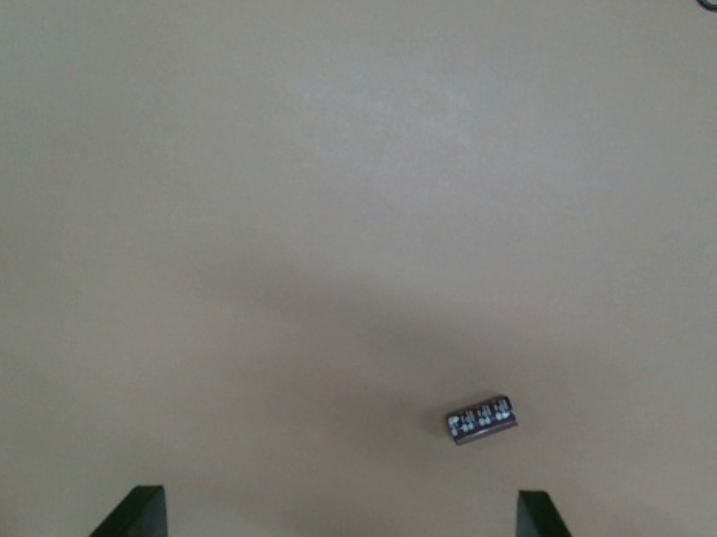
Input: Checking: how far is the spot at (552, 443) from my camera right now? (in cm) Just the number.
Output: 56.9
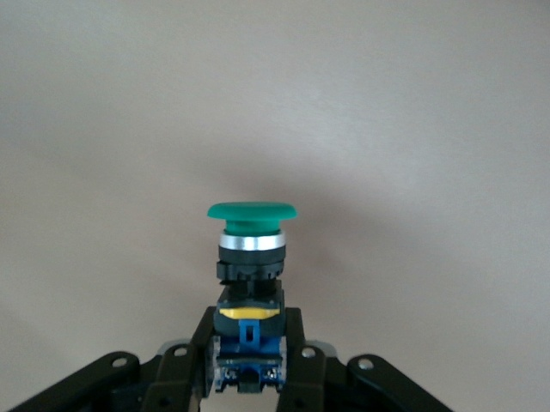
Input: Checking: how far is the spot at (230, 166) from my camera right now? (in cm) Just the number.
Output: 34.8
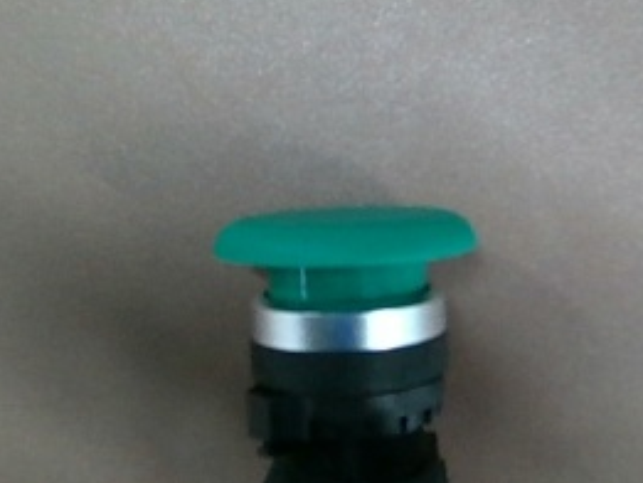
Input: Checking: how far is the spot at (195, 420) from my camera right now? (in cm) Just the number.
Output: 16.6
